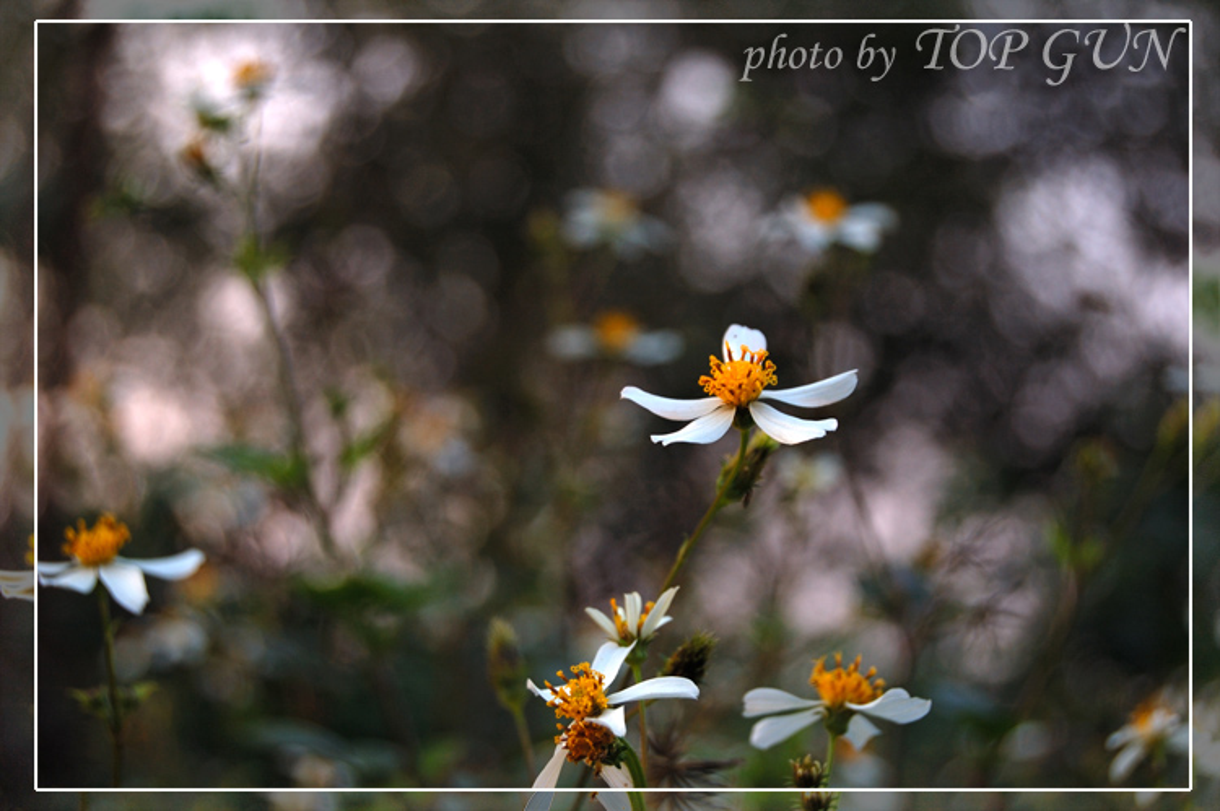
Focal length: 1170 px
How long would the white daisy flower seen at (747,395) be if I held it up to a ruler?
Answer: about 3.3cm
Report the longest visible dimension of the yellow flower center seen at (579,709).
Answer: about 1.3cm
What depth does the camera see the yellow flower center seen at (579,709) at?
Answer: about 15.4cm
